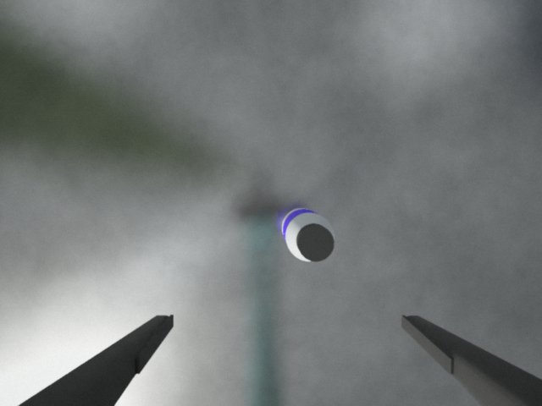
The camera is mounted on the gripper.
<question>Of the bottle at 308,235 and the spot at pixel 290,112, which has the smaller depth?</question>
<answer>bottle at 308,235</answer>
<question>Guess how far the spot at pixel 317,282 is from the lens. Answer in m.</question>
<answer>0.348</answer>
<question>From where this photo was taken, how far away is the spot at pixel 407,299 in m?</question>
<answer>0.353</answer>
